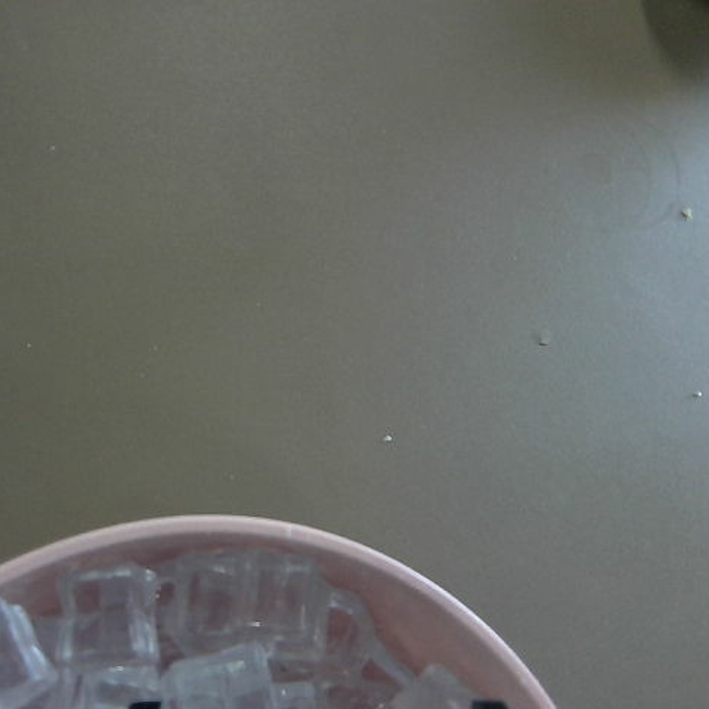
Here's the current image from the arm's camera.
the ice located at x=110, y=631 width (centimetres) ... 2.2
